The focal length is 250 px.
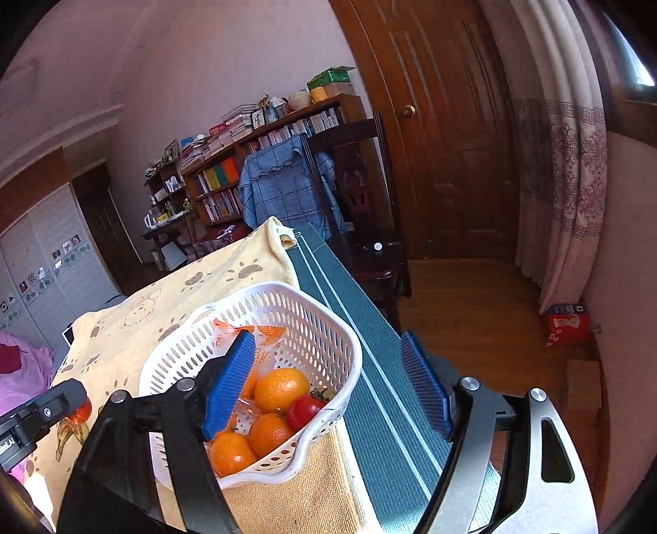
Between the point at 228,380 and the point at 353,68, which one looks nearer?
the point at 228,380

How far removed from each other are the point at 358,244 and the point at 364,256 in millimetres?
126

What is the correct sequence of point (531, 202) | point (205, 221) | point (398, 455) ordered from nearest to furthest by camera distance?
point (398, 455), point (531, 202), point (205, 221)

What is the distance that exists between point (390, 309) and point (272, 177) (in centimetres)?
93.3

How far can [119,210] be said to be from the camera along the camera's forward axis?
3931 millimetres

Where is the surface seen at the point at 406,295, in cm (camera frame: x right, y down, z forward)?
(43.3, 13.6, 129.3)

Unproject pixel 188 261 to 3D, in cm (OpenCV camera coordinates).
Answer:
(-163.2, -10.1, 271.8)

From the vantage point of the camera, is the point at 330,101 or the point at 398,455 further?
the point at 330,101

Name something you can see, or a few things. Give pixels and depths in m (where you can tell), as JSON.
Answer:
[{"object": "bagged fruit", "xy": [263, 349], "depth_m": 0.187}, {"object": "white basket", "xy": [329, 325], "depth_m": 0.175}, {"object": "banana", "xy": [68, 431]}]

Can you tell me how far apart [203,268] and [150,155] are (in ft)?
10.199

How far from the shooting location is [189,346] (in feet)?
0.700

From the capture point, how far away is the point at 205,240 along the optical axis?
1.706 meters

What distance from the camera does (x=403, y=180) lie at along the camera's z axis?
4.495ft

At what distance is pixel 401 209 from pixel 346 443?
4.855 feet

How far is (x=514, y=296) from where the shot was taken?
3.312 ft

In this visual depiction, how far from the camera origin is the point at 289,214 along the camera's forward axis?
136.6 cm

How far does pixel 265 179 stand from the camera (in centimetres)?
133.9

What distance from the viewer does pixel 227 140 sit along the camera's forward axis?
58.23 inches
